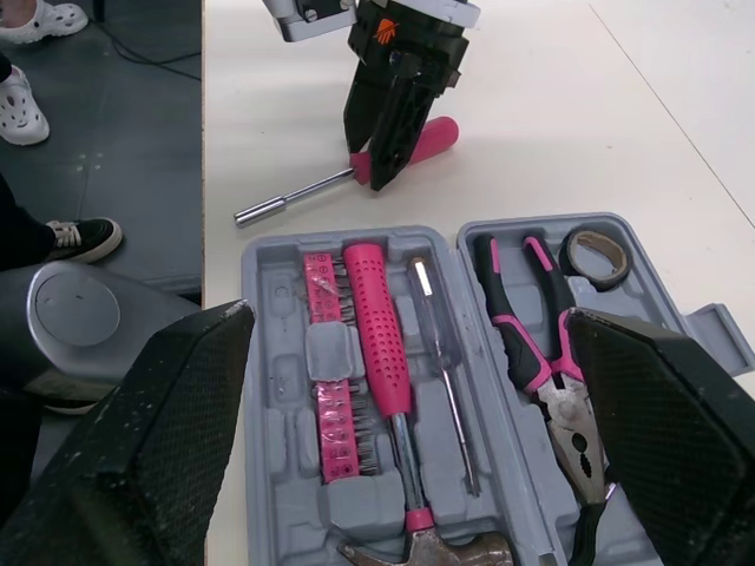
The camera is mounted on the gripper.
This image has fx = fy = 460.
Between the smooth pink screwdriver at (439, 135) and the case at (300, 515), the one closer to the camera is the case.
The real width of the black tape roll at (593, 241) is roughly 4.3 cm.
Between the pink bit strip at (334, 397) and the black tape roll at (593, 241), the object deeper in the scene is the black tape roll.
